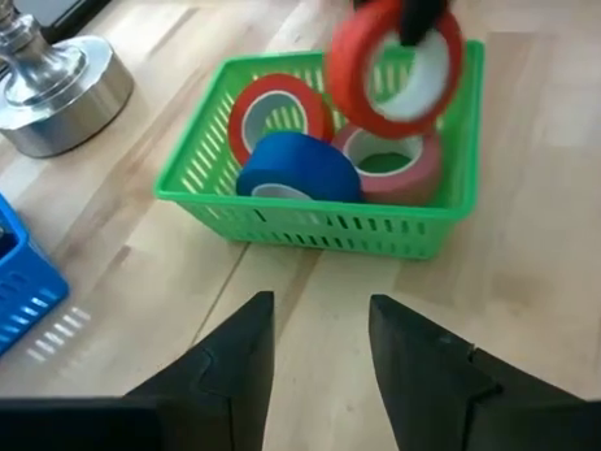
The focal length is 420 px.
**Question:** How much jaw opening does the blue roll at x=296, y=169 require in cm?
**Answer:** 3.2

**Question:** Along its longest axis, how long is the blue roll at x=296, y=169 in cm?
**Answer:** 5.3

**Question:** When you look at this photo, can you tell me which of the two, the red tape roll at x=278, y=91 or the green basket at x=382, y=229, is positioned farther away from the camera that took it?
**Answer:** red tape roll

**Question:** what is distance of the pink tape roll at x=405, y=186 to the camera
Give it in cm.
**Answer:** 21.4

